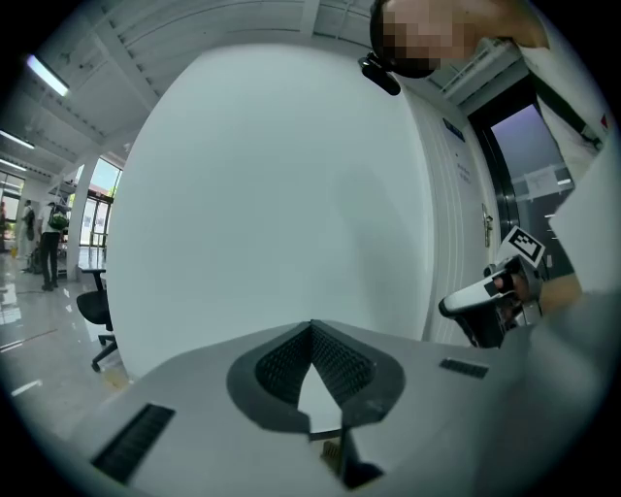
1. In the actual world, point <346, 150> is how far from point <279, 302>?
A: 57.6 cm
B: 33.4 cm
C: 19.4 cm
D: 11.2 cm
A
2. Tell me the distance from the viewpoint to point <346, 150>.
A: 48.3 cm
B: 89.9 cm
A
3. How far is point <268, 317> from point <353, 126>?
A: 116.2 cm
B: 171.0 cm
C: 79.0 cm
C
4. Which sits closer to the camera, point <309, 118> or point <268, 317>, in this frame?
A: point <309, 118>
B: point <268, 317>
B
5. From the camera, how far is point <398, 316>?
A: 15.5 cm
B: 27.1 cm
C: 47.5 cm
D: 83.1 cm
C
